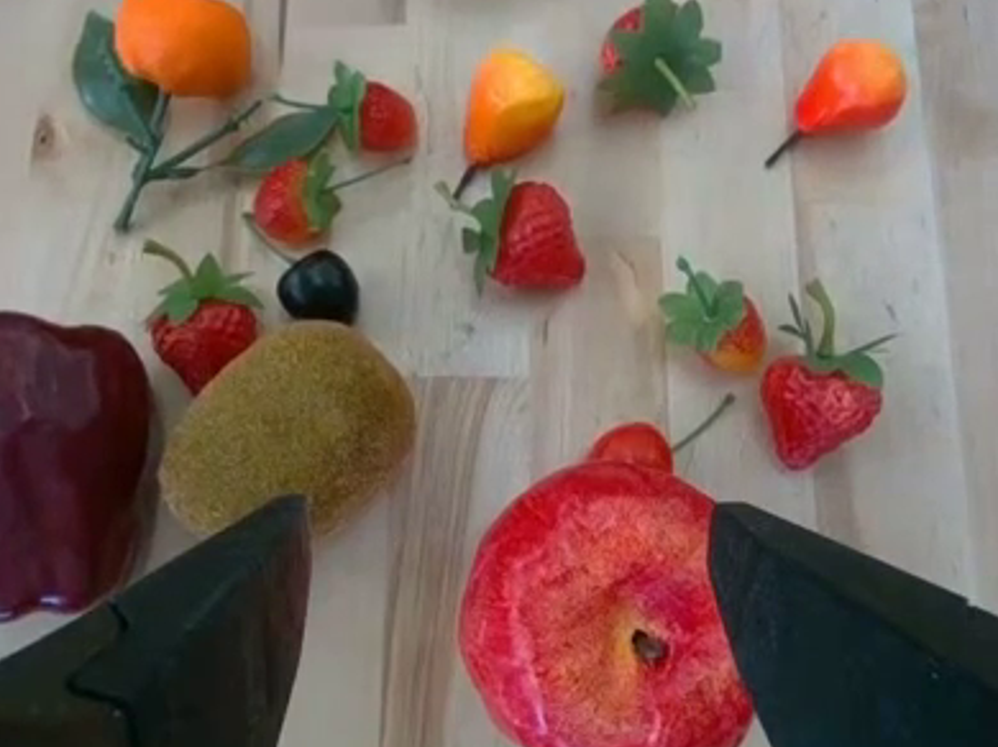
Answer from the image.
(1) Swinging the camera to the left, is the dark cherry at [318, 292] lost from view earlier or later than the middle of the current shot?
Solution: later
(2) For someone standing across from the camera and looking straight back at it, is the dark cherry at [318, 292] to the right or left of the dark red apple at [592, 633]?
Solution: right
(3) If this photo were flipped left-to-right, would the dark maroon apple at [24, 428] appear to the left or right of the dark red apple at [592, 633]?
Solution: right
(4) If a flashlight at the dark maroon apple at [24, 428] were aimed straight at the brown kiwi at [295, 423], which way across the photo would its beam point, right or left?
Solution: right
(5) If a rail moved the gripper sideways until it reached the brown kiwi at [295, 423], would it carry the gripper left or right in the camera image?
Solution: left
